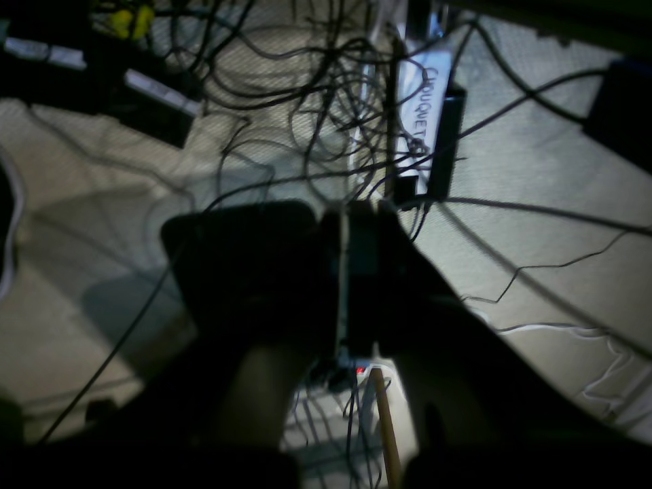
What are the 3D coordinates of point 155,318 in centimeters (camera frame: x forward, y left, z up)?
(84.3, 36.9, -16.2)

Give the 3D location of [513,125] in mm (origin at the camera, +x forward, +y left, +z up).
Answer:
(693, -368, 233)

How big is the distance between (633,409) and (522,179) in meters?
1.227

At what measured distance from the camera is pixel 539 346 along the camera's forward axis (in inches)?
44.76

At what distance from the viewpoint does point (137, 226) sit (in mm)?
716

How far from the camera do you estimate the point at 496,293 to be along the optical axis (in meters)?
0.978

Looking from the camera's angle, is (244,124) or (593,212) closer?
(244,124)

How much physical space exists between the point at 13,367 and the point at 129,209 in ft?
1.792

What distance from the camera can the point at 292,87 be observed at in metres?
0.603

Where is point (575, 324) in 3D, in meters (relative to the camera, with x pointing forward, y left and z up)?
(1.092, -0.790, -0.255)

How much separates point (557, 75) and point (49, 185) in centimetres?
91.1

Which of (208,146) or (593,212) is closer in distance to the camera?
(208,146)

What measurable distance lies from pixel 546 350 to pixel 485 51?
0.984m

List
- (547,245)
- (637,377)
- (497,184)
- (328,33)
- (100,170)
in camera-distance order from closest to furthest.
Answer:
(328,33) < (100,170) < (497,184) < (547,245) < (637,377)

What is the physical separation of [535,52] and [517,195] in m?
0.295

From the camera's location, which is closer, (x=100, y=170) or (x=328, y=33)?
(x=328, y=33)

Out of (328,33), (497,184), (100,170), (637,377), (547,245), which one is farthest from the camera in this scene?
(637,377)

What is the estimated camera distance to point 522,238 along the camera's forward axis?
870 millimetres

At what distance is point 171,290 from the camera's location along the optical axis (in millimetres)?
802

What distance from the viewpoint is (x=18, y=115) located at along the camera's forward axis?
1.957ft

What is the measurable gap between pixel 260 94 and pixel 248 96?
20mm

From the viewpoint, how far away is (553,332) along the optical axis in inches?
43.41

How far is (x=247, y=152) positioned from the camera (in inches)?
25.68
